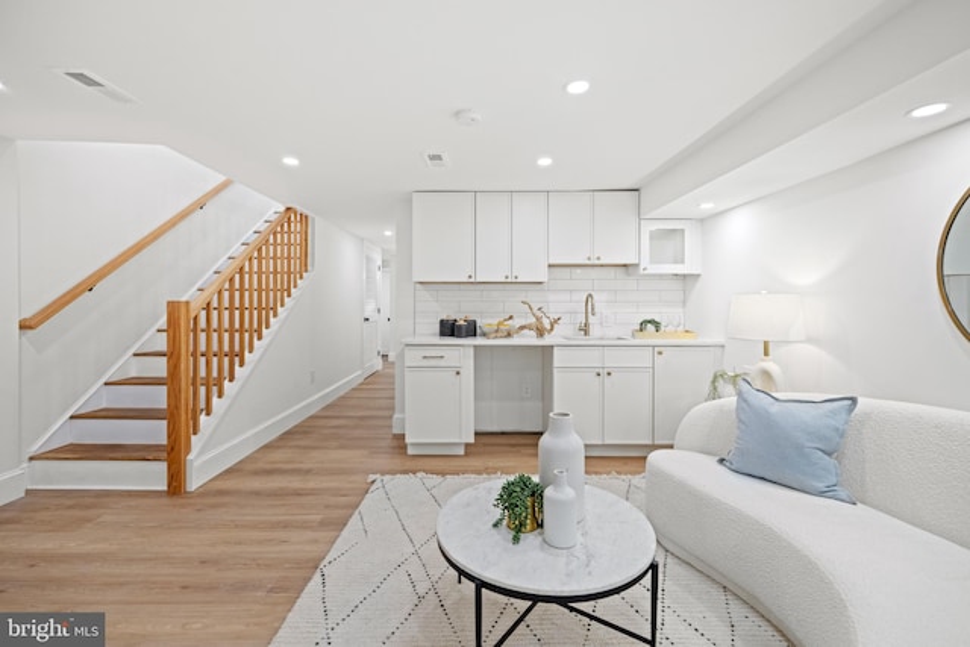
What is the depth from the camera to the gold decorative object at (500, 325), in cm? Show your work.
Opposite edges: (483, 335), (515, 324)
Real span across the view ~ 31.6 cm
Apparent span = sqrt((515 - 483)**2 + (335 - 324)**2) = 34 px
Focal length ~ 410 px
Depth = focal length * real span / apparent span = 410 * 31.6 / 34 = 381.1 cm
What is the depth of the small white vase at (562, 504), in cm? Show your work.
Opposite edges: (560, 469), (560, 549)
Real span across the view ~ 26.0 cm
Apparent span = 549 - 469 = 80 px
Depth = focal length * real span / apparent span = 410 * 26.0 / 80 = 133.2 cm
